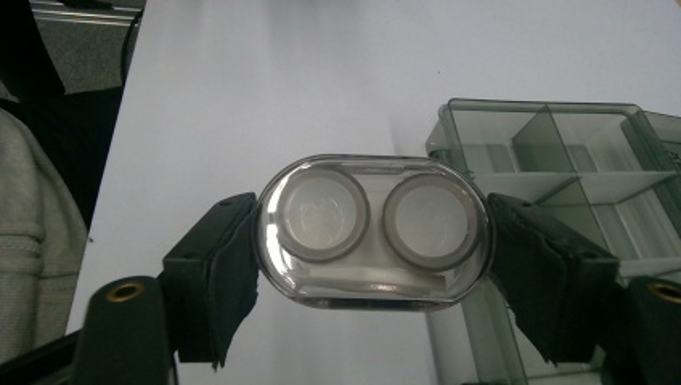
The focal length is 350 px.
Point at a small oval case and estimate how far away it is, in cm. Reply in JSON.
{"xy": [371, 231], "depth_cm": 7.9}
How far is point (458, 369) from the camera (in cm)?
17.4
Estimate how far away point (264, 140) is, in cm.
21.6
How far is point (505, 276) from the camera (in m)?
0.08
